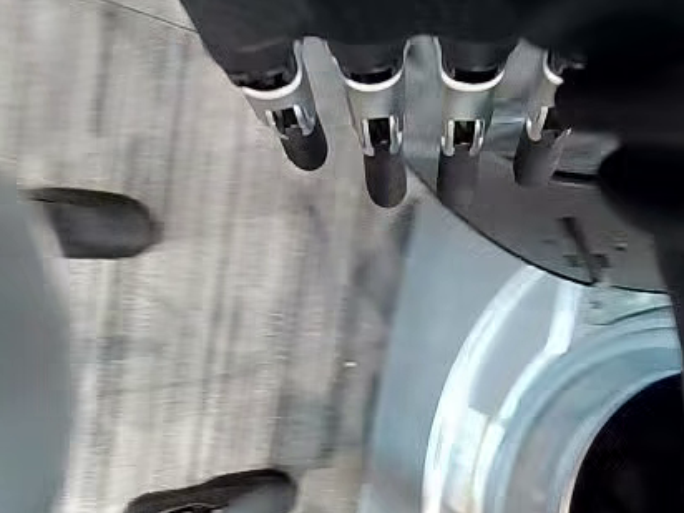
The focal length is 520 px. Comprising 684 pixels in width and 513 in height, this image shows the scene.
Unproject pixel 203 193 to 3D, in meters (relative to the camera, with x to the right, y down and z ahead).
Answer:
(-0.146, -0.066, 0.608)

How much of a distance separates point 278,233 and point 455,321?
24.8cm

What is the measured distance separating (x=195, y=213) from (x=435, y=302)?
28.0 centimetres

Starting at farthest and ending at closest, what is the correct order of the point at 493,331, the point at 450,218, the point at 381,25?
the point at 450,218 → the point at 493,331 → the point at 381,25

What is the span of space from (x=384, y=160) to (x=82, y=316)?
509mm

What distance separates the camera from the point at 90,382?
0.591 meters

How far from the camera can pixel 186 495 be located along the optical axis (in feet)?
1.922

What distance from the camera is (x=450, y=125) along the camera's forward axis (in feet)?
0.504

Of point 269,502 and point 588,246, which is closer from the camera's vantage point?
point 588,246

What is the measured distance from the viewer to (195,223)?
60.8 cm

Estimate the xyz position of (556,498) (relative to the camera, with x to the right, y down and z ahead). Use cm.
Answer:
(16.4, 18.6, 36.3)

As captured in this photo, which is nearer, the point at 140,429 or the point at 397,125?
the point at 397,125

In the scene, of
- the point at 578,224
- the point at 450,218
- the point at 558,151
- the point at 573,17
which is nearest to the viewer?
the point at 573,17

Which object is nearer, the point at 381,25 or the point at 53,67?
the point at 381,25

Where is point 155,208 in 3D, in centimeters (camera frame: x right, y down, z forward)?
(-19.2, -4.8, 59.7)

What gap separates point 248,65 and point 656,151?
79mm

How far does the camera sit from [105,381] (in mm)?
594

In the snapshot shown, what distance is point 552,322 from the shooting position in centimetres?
36.5

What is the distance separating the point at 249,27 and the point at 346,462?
2.142 feet

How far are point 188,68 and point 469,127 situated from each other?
507mm

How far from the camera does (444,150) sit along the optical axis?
0.167 metres

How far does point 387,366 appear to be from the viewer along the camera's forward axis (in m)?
0.616

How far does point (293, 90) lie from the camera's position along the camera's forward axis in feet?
0.442
